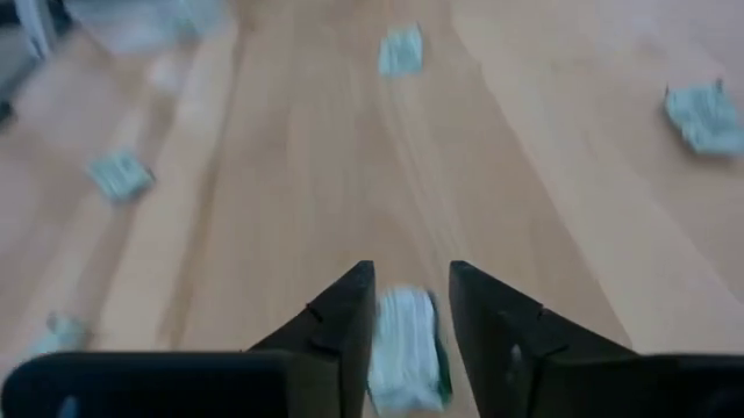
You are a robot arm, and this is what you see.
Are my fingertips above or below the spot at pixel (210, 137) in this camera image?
below
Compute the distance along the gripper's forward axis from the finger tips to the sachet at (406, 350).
roughly 28 mm
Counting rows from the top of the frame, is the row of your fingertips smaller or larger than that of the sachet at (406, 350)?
smaller
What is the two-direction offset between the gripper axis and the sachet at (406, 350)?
right 3 mm / down 51 mm
